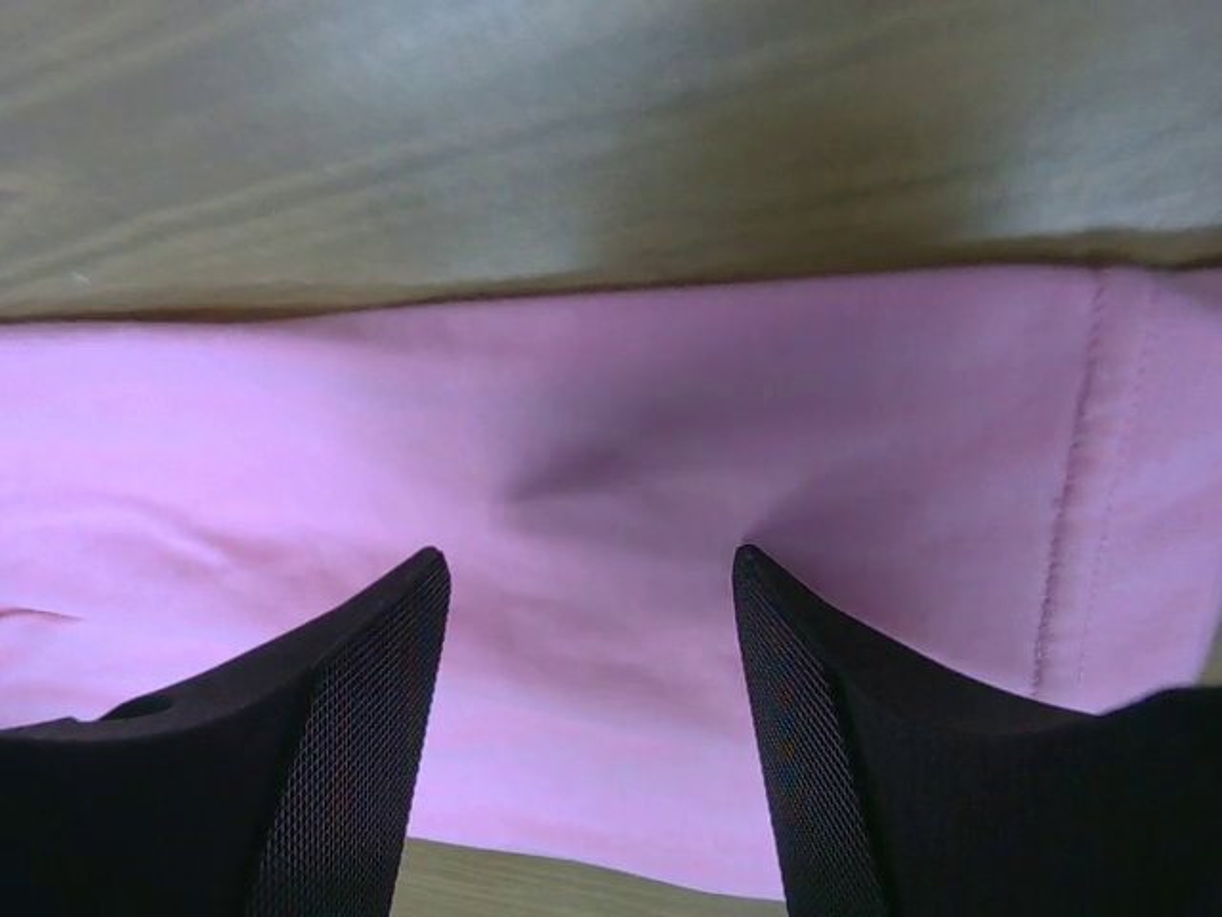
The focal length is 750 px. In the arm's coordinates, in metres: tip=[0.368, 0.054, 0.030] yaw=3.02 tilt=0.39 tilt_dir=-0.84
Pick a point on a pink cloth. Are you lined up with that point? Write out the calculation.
Pink cloth: at (978, 453)
Where the gripper would land: (606, 519)
Offset right in the image ≈ 0.067 m
Offset up in the image ≈ 0.029 m
Image right, in the arm's axes = (cos(yaw), sin(yaw)) = (cos(3.02), sin(3.02)) = (-0.993, 0.121)
Image up, in the arm's axes = (-sin(yaw), cos(yaw)) = (-0.121, -0.993)
Move = offset right · image right + offset up · image up = 0.067 · (-0.993, 0.121) + 0.029 · (-0.121, -0.993) = (-0.070, -0.021) m
Goal = tip + move = (0.368, 0.054) + (-0.070, -0.021) = (0.298, 0.033) m
Length of the move = √((-0.070)² + (-0.021)²) = 0.073 m
Lined up (within 0.02 m)? 0.073 ≥ 0.02, so no
